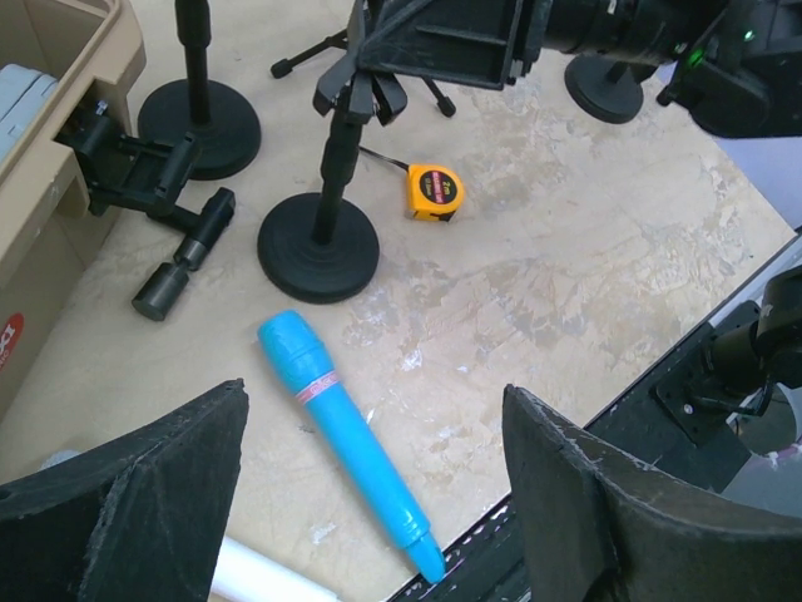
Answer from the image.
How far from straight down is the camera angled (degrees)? 28 deg
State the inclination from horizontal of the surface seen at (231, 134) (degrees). 6 deg
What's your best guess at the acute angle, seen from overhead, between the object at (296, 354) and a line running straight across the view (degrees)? 55 deg
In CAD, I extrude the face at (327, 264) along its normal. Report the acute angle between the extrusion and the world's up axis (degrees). 7 deg
